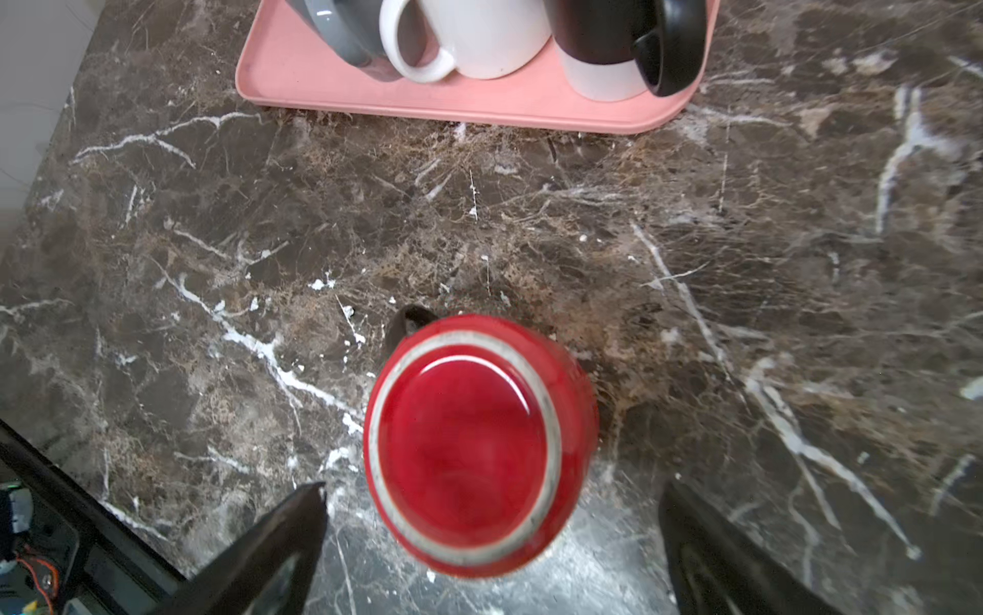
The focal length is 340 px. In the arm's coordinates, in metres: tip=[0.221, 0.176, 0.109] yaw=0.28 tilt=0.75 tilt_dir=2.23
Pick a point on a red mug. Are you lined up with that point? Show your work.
Red mug: at (467, 447)
Spot straight below the gripper: (505, 483)
Offset right in the picture: about -0.013 m
Offset up in the picture: about 0.010 m
Picture right, in the arm's axes = (cos(yaw), sin(yaw)) = (cos(0.28), sin(0.28)) = (0.961, 0.276)
Picture up, in the arm's axes = (-sin(yaw), cos(yaw)) = (-0.276, 0.961)
Move = offset right * picture right + offset up * picture up = -0.013 * (0.961, 0.276) + 0.010 * (-0.276, 0.961) = (-0.015, 0.006) m
Target = tip + move = (0.221, 0.176) + (-0.015, 0.006) = (0.206, 0.182) m
Length of the move = sqrt((-0.015)^2 + 0.006^2) = 0.016 m
Lined up (within 0.02 m)? 0.016 < 0.02, so yes
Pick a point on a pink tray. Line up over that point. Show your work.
Pink tray: at (479, 109)
Spot straight below the gripper: (505, 483)
Offset right in the picture: about -0.037 m
Offset up in the picture: about 0.202 m
Picture right, in the arm's axes = (cos(yaw), sin(yaw)) = (cos(0.28), sin(0.28)) = (0.961, 0.276)
Picture up, in the arm's axes = (-sin(yaw), cos(yaw)) = (-0.276, 0.961)
Move = offset right * picture right + offset up * picture up = -0.037 * (0.961, 0.276) + 0.202 * (-0.276, 0.961) = (-0.091, 0.184) m
Target = tip + move = (0.221, 0.176) + (-0.091, 0.184) = (0.130, 0.360) m
Length of the move = sqrt((-0.091)^2 + 0.184^2) = 0.205 m
Already lined up (within 0.02 m)? 0.205 >= 0.02, so no
